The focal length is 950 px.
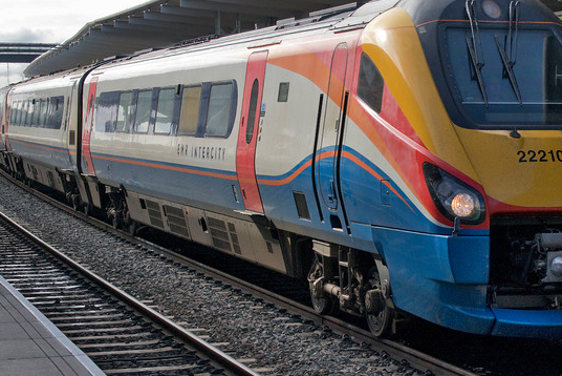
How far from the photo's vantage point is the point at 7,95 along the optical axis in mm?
31230

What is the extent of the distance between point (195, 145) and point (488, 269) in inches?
225

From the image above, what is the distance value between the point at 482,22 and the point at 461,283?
220cm

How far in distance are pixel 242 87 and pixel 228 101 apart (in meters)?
0.42

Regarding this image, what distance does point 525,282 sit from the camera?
7096 millimetres

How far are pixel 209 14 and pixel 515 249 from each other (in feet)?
56.8

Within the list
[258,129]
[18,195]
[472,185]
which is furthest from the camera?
[18,195]

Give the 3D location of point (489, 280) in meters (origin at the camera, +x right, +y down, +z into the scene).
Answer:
(1.53, 0.68, 6.96)

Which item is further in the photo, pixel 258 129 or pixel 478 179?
pixel 258 129

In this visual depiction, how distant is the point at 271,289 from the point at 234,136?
2.03 m

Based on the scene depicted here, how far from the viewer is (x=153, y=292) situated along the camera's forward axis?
11.4m

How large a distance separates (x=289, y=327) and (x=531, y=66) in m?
3.36

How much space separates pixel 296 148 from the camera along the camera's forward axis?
899 cm

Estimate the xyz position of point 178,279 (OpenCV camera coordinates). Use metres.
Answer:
(-1.27, 1.15, 12.02)

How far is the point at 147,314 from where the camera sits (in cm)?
992

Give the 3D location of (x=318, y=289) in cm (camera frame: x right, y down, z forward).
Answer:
(36, 97, 917)

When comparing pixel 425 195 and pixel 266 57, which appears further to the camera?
pixel 266 57

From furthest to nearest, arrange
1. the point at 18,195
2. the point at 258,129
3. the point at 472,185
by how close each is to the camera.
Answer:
1. the point at 18,195
2. the point at 258,129
3. the point at 472,185

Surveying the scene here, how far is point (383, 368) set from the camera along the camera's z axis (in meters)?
7.54

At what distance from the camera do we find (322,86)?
28.0 ft

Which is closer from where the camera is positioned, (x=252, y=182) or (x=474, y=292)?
(x=474, y=292)

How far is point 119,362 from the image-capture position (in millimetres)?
8264

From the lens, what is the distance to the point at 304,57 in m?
8.98
